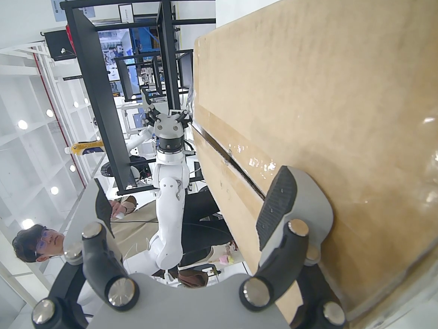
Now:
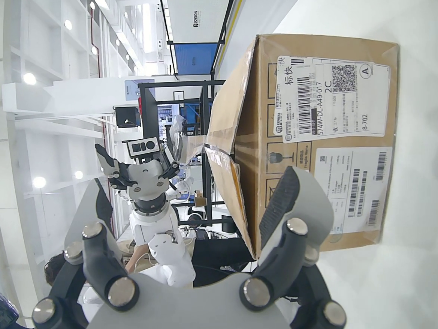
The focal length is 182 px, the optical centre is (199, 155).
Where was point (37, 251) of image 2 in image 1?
[3, 213]
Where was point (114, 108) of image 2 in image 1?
[43, 35]
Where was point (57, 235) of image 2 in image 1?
[20, 191]
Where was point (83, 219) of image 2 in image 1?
on the gripper
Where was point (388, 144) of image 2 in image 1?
out of view
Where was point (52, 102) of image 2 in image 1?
out of view
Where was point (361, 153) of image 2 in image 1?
out of view
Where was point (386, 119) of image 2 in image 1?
out of view
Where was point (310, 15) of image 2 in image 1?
out of view
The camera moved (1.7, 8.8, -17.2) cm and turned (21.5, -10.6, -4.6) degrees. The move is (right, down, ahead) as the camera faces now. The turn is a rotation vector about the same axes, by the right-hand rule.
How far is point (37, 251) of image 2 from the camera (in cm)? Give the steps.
In image 1: (3, 213)
Lens distortion: too large to triangulate
Depth by eye ~ 357.5 cm
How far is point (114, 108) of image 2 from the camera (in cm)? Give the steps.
In image 1: (43, 35)
Lens distortion: too large to triangulate
Depth by eye ~ 385.3 cm
